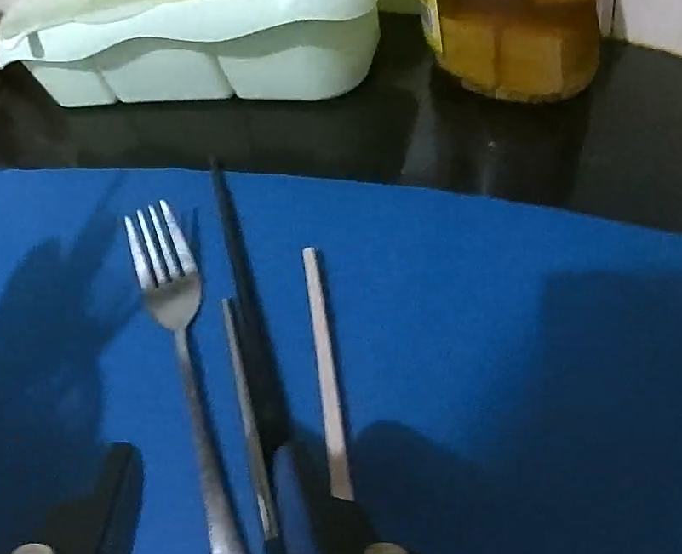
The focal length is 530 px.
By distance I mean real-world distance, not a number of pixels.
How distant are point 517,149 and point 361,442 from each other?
139 mm

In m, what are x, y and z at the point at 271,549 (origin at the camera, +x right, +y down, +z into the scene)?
(-0.018, 0.082, 0.142)

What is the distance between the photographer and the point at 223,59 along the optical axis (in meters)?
0.232

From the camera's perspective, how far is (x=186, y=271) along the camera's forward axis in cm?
19.9

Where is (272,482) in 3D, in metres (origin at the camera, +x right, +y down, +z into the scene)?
(-0.019, 0.063, 0.151)

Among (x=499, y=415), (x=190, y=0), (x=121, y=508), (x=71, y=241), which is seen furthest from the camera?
(x=71, y=241)

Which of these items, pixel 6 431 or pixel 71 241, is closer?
pixel 6 431

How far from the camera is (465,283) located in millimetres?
182

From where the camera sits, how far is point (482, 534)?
0.452 ft

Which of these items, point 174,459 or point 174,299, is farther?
point 174,299

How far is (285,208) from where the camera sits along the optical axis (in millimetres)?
213

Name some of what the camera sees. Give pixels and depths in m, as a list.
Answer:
- pale stick [329, 391]: 0.165 m
- steel fork [200, 432]: 0.163 m
- mint green divided tray [209, 24]: 0.205 m
- blue mat [592, 391]: 0.155 m

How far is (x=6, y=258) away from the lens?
9.03 inches

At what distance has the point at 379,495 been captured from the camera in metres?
0.148

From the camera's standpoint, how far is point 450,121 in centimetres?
22.8

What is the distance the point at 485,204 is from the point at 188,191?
0.129 m

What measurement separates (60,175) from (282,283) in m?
0.157

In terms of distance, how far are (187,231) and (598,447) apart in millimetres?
179
